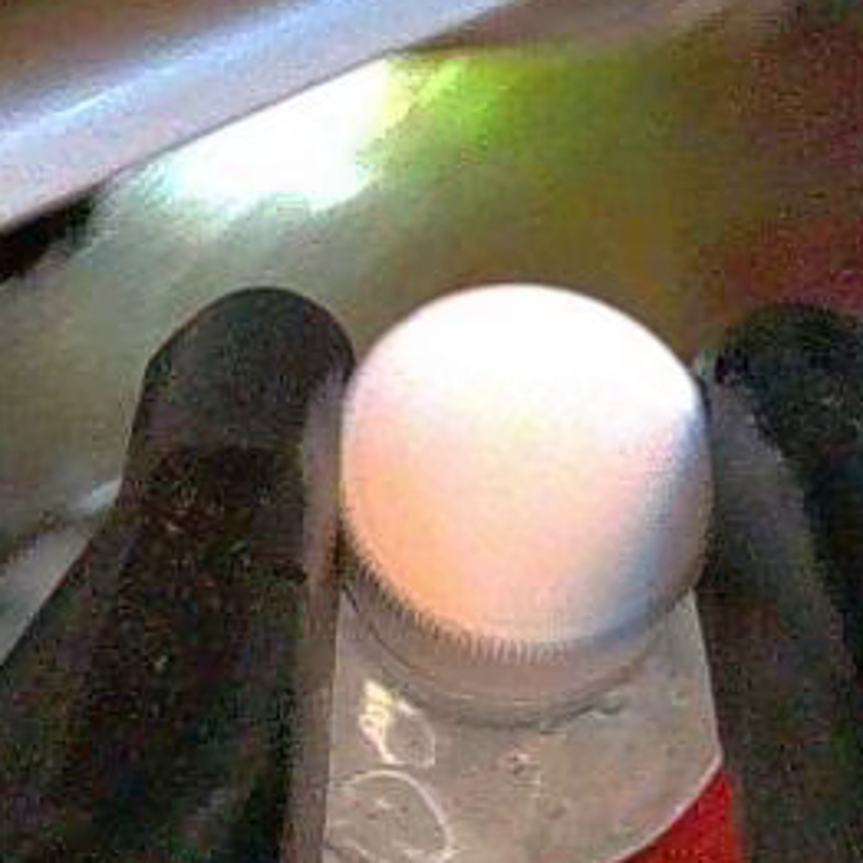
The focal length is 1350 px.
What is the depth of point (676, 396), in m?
0.095
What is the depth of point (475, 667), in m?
0.089
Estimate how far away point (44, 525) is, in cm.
22.0
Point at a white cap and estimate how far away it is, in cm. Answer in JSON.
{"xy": [522, 423], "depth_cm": 9.3}
